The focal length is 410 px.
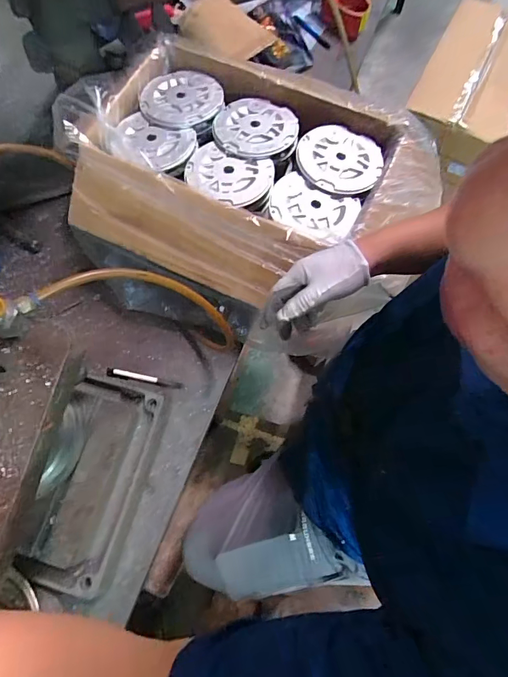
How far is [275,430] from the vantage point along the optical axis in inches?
48.18

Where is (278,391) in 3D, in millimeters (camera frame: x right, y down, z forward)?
(83, 177, 1357)

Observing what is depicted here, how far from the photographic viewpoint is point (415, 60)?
5.771ft

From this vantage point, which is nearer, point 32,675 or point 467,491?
point 467,491

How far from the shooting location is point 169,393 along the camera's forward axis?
704mm

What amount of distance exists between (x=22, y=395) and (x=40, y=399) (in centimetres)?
1.9

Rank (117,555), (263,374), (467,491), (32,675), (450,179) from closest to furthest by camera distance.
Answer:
(467,491)
(32,675)
(117,555)
(450,179)
(263,374)

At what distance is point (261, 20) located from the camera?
915 millimetres

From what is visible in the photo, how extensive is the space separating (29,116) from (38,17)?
0.26m

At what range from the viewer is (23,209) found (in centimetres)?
83.3

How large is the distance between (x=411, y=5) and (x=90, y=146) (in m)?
1.91

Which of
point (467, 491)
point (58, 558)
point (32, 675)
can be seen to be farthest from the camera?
point (58, 558)

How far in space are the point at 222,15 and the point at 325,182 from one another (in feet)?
1.85

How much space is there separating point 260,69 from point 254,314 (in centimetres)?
41.4

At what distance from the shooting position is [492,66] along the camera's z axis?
2.974 feet

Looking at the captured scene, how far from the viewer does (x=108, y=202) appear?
0.62 m

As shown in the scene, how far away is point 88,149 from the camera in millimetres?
602

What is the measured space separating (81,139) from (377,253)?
1.562ft

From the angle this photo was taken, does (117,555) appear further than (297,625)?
Yes

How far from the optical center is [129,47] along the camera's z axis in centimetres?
83.7

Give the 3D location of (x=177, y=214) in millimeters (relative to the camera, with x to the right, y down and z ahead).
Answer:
(-112, -182, 595)

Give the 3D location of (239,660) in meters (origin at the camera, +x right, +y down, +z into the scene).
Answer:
(-0.009, 0.191, 0.241)

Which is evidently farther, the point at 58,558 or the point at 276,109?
the point at 276,109
